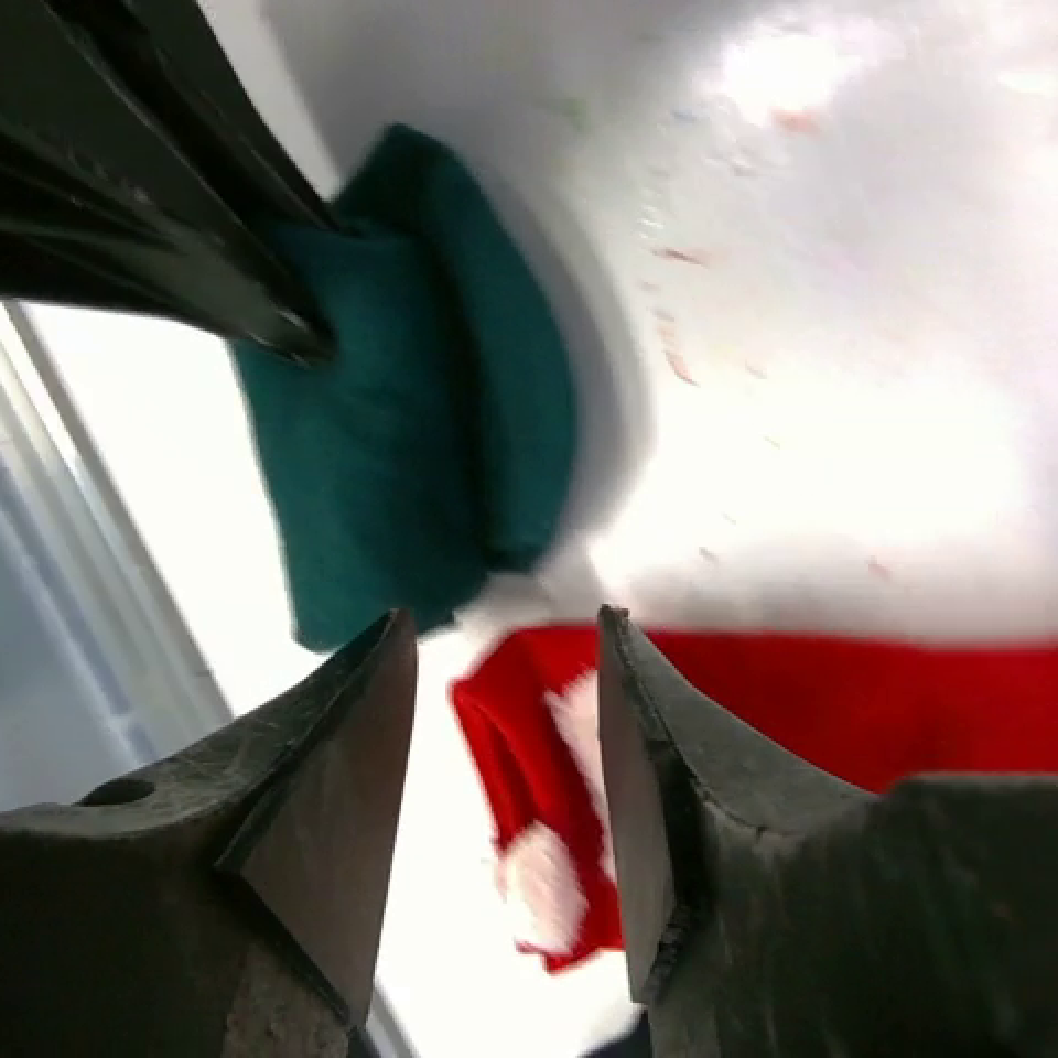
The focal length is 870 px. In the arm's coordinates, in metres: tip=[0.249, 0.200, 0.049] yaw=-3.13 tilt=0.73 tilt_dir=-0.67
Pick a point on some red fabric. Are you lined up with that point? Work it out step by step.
Red fabric: at (871, 710)
Going straight down, the gripper lands at: (621, 546)
Offset right in the image ≈ 0.055 m
Offset up in the image ≈ -0.013 m
Image right, in the arm's axes = (cos(yaw), sin(yaw)) = (cos(-3.13), sin(-3.13)) = (-1.000, -0.012)
Image up, in the arm's axes = (-sin(yaw), cos(yaw)) = (0.012, -1.000)
Move = offset right * image right + offset up * image up = 0.055 * (-1.000, -0.012) + (-0.013) * (0.012, -1.000) = (-0.055, 0.012) m
Target = tip + move = (0.249, 0.200) + (-0.055, 0.012) = (0.194, 0.212) m
Length of the move = sqrt((-0.055)^2 + 0.012^2) = 0.056 m
Lined up (within 0.02 m)? 0.056 >= 0.02, so no
